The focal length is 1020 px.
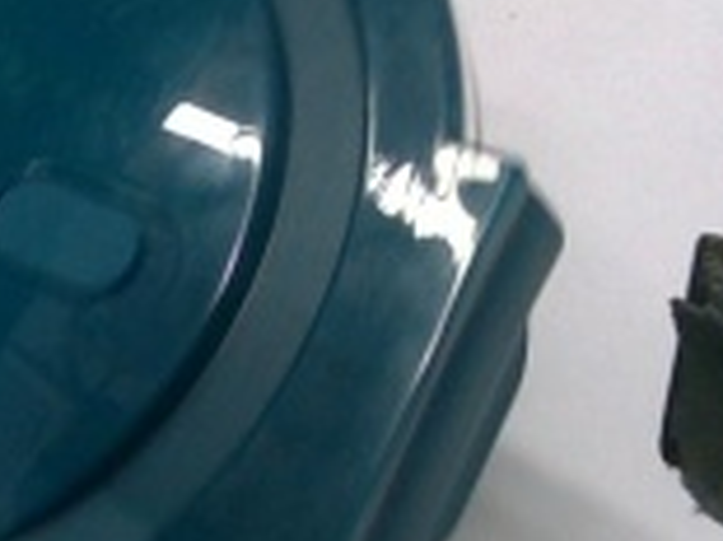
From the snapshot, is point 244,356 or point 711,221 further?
point 711,221

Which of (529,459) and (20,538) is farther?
(529,459)

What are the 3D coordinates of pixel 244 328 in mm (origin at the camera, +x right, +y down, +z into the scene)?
(-12, 6, 106)

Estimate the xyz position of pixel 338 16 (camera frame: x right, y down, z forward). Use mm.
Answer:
(-3, -29, 117)

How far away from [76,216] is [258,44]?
0.029 metres

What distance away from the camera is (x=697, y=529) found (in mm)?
157

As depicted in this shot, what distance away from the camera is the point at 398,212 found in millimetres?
106

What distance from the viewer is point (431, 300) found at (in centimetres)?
10.2

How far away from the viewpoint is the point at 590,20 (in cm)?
19.0

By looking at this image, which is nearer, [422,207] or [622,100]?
[422,207]

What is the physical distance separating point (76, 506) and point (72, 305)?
0.073 ft

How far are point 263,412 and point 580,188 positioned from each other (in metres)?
0.093

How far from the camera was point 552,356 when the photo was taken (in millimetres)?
170

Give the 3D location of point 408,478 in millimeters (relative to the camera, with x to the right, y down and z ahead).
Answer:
(4, 20, 101)

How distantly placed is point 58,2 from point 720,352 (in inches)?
3.50

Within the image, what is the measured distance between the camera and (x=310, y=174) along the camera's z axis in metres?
0.110

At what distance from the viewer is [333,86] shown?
114 mm

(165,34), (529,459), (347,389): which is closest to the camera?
(347,389)

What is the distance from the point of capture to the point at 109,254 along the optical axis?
0.369ft

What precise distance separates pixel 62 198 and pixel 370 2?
1.67 inches

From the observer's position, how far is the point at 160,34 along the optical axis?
0.400ft

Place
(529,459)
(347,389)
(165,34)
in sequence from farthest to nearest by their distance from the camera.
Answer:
(529,459) → (165,34) → (347,389)

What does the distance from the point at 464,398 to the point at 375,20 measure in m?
0.043
